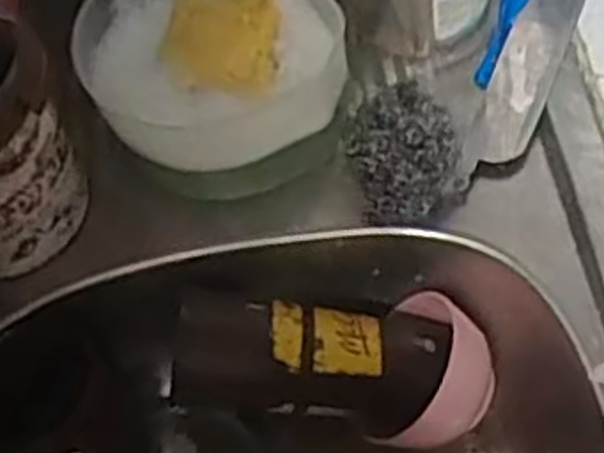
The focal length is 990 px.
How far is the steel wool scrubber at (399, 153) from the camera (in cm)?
57.2
